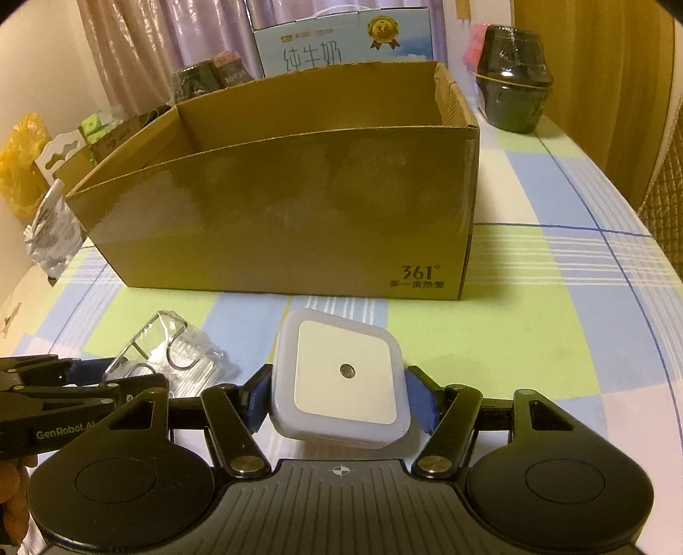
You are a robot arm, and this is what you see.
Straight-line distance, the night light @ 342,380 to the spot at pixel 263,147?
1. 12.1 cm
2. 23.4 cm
1. 12.1 cm

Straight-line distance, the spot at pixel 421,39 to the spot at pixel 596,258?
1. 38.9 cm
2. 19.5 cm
1. 38.9 cm

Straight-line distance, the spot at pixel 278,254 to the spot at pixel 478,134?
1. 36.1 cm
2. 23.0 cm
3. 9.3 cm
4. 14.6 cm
4. 14.6 cm

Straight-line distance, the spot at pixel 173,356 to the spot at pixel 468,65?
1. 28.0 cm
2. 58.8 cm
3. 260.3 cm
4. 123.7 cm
2. 58.8 cm

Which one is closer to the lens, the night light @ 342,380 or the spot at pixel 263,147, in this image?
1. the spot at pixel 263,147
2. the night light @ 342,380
2. the night light @ 342,380

